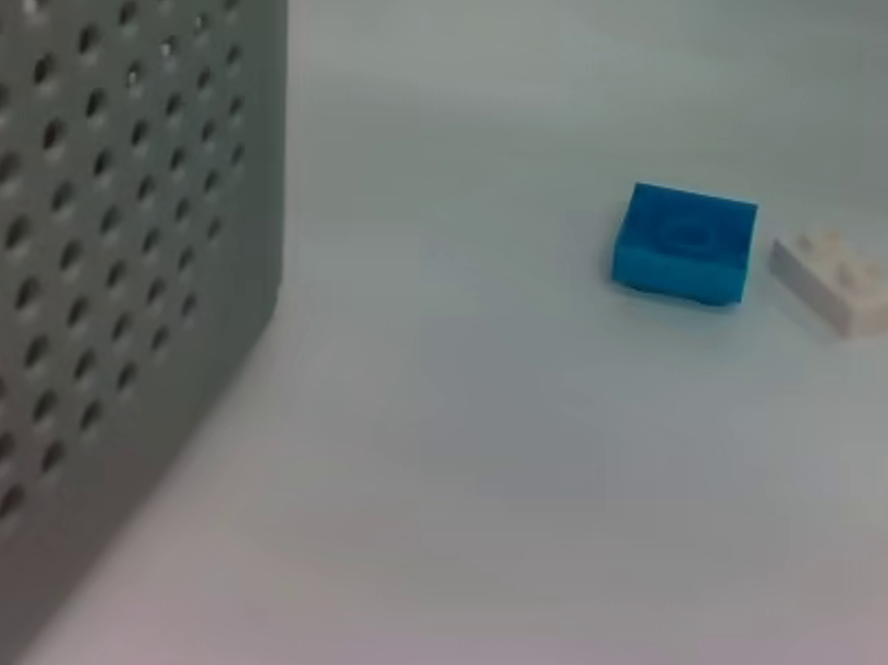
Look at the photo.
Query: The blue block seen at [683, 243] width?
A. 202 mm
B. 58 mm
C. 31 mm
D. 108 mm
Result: C. 31 mm
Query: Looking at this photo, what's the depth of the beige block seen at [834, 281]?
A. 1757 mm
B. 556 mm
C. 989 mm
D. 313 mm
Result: D. 313 mm
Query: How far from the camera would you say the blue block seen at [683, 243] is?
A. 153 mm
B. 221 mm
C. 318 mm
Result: C. 318 mm
